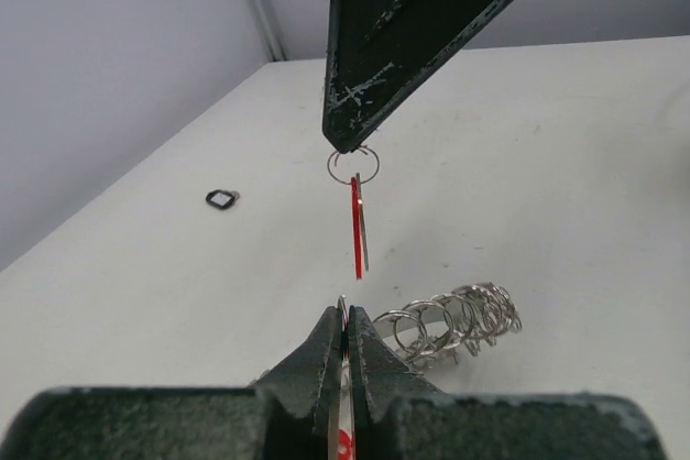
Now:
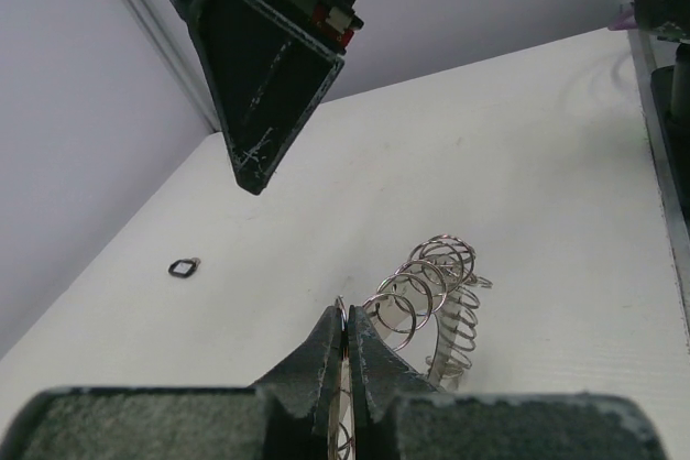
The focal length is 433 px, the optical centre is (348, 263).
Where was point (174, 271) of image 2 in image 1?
[211, 200]
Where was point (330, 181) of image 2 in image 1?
[389, 141]
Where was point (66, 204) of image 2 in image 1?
[114, 106]
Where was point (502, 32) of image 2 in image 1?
[611, 15]
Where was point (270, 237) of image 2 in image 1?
[315, 187]
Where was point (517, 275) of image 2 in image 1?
[574, 292]
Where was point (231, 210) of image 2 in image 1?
[279, 150]
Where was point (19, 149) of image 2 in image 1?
[76, 38]
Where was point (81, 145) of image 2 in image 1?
[138, 48]
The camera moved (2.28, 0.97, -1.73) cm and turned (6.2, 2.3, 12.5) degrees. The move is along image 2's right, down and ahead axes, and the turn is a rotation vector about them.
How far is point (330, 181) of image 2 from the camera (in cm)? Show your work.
Match in image 1: (389, 141)
Lens distortion: small
Without the rotation = (389, 141) rotated by (-6.2, -2.3, -12.5) degrees = (349, 186)
Disparity in x = 349 - 330 = 19 px
Pixels from centre = 349 - 348 = 1 px
Depth = (focal length · move right - pixels from centre · move ahead) / disparity = (433 · 2.28 - 1 · (-1.73)) / 19 = (987.24 - (-1.73)) / 19 = 988.97 / 19 = 52.1 cm
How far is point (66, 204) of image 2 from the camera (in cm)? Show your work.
Match in image 1: (114, 106)
Lens distortion: small
Without the rotation = (114, 106) rotated by (-6.2, -2.3, -12.5) degrees = (74, 209)
Disparity in x = 74 - 66 = 8 px, too small to triangulate
Depth ≈ 63.6 cm
